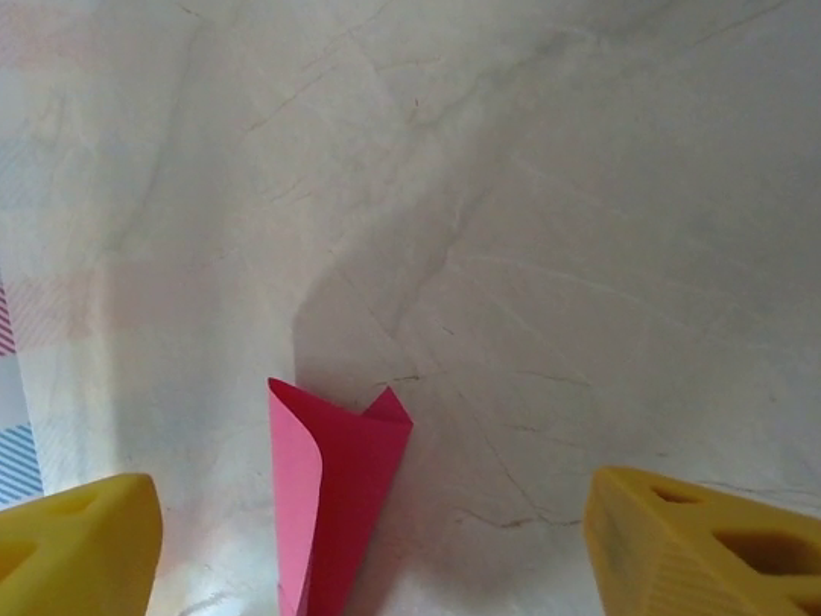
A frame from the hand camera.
You're trying to reach the paper plane @ 330,498. Move left or right? Tell me briefly. -> It's left for the paper plane @ 330,498.
From the tips of the fingers, how far forward along the approach axis is the paper plane @ 330,498? Tell me briefly. -> 8.9 cm forward.
